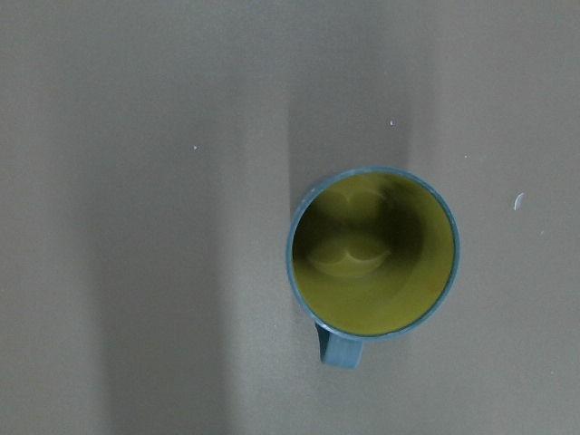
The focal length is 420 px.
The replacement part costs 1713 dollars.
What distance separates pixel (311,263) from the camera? 11.6 inches
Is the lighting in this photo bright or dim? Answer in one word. Dim
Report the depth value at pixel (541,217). 11.6 inches
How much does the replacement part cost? 1713 dollars
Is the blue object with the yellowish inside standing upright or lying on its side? It is standing upright.
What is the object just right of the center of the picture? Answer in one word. Mug
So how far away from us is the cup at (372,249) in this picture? 11.6 inches
